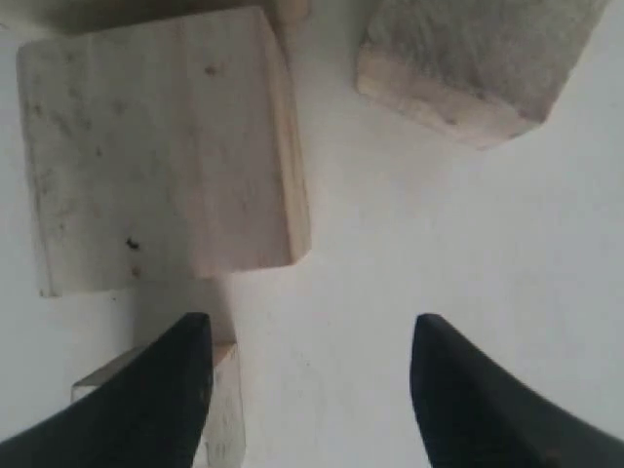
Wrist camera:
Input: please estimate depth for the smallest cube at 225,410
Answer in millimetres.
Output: I'd estimate 145 millimetres.
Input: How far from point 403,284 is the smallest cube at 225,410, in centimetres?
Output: Straight line: 6.9 centimetres.
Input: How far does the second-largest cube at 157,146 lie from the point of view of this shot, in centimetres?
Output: Somewhere near 10.8 centimetres.
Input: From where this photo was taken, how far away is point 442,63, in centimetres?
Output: Maybe 11.5 centimetres.
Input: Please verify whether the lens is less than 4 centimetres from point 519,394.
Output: No.
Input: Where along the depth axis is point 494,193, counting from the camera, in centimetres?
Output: Point 494,193 sits about 16.0 centimetres away.
